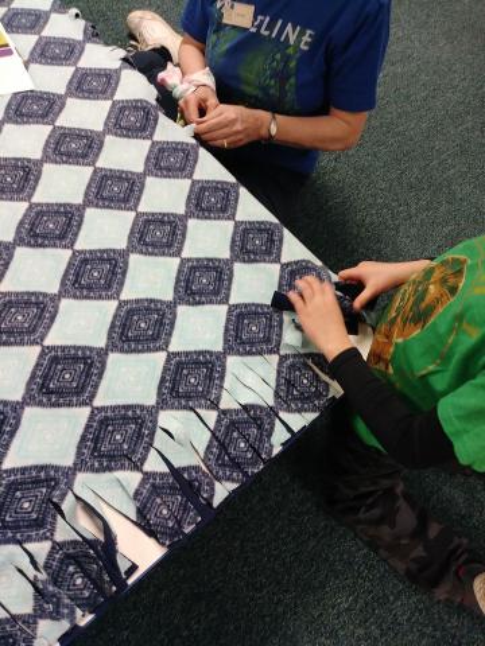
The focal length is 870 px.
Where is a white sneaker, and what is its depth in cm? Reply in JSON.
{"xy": [152, 32], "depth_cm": 242.5}
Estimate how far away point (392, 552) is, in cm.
189.2
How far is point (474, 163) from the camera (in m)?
2.789
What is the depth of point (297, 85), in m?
1.750
